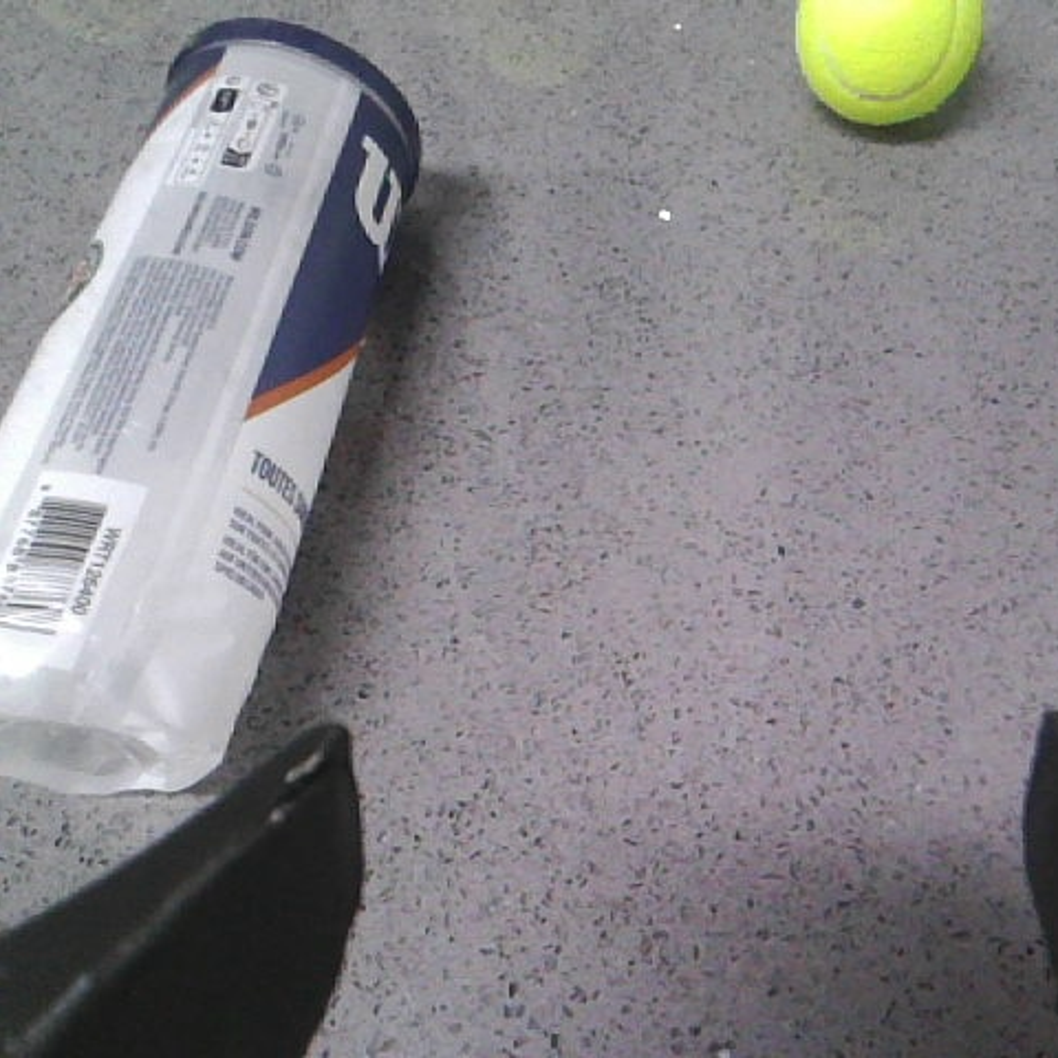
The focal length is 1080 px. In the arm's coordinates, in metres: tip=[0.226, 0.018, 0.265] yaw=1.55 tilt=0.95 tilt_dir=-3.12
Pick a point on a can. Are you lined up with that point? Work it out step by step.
Can: pixel (168, 424)
Going straight down, the gripper lands at: (765, 1034)
Gap right in the picture ≈ -0.133 m
Gap up in the picture ≈ 0.121 m
Picture right, in the arm's axes = (cos(yaw), sin(yaw)) = (cos(1.55), sin(1.55)) = (0.021, 1.000)
Picture up, in the arm's axes = (-sin(yaw), cos(yaw)) = (-1.000, 0.021)
Move = gap right · picture right + gap up · picture up = -0.133 · (0.021, 1.000) + 0.121 · (-1.000, 0.021) = (-0.124, -0.130) m
Goal = tip + move = (0.226, 0.018) + (-0.124, -0.130) = (0.102, -0.112) m
Distance to move = √((-0.124)² + (-0.130)²) = 0.180 m
Lined up (within 0.02 m)? 0.180 ≥ 0.02, so no
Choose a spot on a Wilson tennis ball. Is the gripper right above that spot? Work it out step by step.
Wilson tennis ball: pixel (884, 60)
Going straight down, the gripper lands at: (765, 1034)
Gap right in the picture ≈ 0.056 m
Gap up in the picture ≈ 0.299 m
Picture right, in the arm's axes = (cos(yaw), sin(yaw)) = (cos(1.55), sin(1.55)) = (0.021, 1.000)
Picture up, in the arm's axes = (-sin(yaw), cos(yaw)) = (-1.000, 0.021)
Move = gap right · picture right + gap up · picture up = 0.056 · (0.021, 1.000) + 0.299 · (-1.000, 0.021) = (-0.298, 0.062) m
Goal = tip + move = (0.226, 0.018) + (-0.298, 0.062) = (-0.072, 0.080) m
Distance to move = √((-0.298)² + 0.062²) = 0.304 m
Lined up (within 0.02 m)? 0.304 ≥ 0.02, so no
